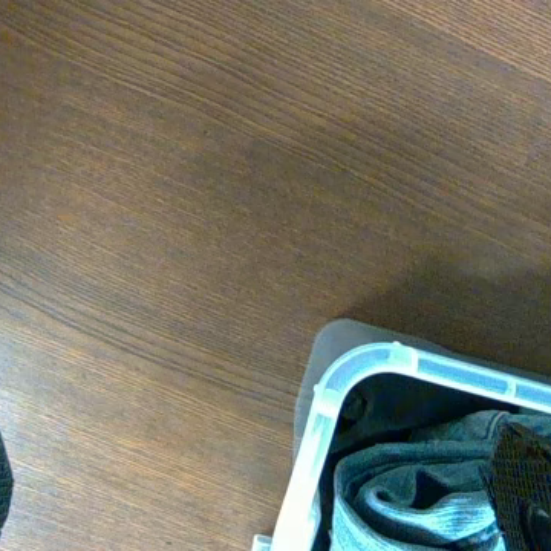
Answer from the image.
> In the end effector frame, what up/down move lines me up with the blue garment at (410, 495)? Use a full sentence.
Looking through the wrist camera, the vertical separation between the gripper's forward line and the blue garment is 4.1 inches down.
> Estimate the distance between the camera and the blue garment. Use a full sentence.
The blue garment appears at a camera distance of 8.3 inches.
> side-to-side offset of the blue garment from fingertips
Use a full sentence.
Compared with the fingertips, the blue garment sits off to the side by 2.7 inches to the right.
